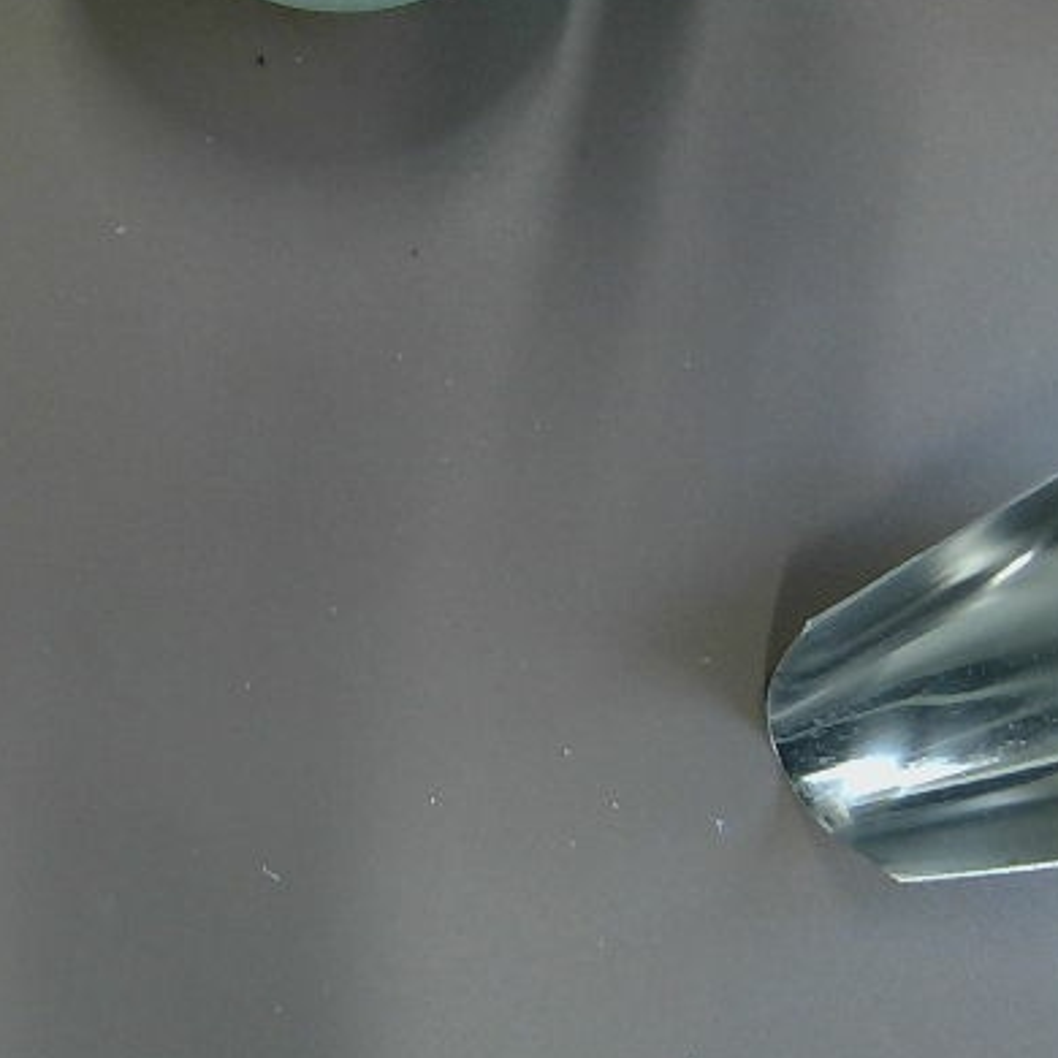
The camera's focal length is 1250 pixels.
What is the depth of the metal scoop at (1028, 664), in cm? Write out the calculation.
Physical size ≈ 8.9 cm
Edges: (1008, 504), (1054, 865)
Apparent size = √((1054 − 1008)² + (865 − 504)²) = 364 px
Distance from the camera = focal length × physical size / apparent size = 1250 × 8.9 / 364 = 30.6 cm
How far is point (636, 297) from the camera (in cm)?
32.8
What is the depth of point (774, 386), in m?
0.327
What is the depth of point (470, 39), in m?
0.330
